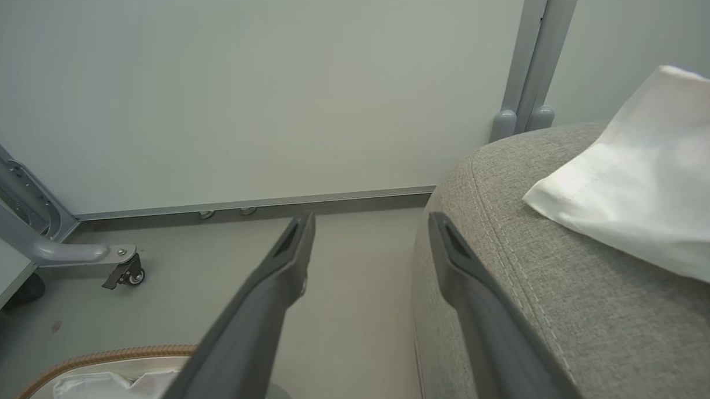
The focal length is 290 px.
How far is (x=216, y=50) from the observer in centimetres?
42.2

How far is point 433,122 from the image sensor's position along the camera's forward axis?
19.58 inches

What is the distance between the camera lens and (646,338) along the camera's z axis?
11.0 centimetres

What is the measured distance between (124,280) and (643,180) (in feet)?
2.443

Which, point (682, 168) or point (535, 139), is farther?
point (535, 139)

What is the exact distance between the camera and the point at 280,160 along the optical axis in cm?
55.2

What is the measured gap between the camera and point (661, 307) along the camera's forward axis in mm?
114

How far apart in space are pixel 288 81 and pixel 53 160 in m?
0.513

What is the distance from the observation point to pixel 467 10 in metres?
0.387

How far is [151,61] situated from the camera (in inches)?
16.97

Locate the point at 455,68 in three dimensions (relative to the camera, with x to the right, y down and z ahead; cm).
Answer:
(15.8, -20.5, 43.8)

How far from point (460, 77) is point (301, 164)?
319mm

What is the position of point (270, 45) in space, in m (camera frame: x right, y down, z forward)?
(-0.125, -0.228, 0.418)

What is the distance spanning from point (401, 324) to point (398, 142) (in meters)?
0.314

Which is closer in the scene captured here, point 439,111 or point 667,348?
point 667,348

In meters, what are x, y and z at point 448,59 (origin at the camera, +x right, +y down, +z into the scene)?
(0.145, -0.216, 0.429)

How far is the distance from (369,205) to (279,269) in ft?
1.971

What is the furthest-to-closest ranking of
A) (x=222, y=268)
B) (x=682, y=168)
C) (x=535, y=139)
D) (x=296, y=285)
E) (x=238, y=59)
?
(x=222, y=268)
(x=238, y=59)
(x=535, y=139)
(x=682, y=168)
(x=296, y=285)

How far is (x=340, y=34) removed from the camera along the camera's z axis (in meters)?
0.407

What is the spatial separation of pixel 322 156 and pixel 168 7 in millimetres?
314

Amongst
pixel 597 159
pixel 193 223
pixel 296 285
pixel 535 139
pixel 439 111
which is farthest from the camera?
pixel 193 223

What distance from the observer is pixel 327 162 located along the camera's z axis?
1.816ft

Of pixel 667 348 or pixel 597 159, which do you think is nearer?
pixel 667 348
